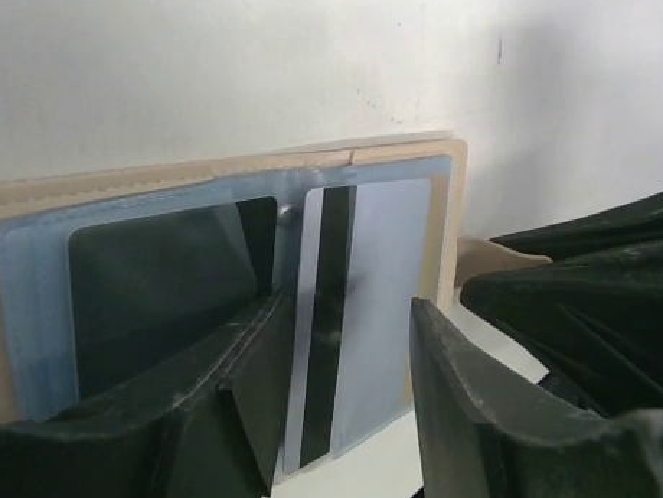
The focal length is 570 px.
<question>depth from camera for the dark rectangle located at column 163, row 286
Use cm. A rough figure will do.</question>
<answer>It's roughly 13 cm from the lens.</answer>
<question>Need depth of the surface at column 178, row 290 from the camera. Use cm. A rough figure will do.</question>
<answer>Estimated at 13 cm.</answer>
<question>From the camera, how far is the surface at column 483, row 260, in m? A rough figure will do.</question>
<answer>Looks like 0.21 m.</answer>
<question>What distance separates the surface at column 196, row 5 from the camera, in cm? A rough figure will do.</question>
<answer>12 cm or so.</answer>
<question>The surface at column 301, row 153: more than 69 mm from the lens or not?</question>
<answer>yes</answer>
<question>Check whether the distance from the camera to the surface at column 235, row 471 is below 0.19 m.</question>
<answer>yes</answer>
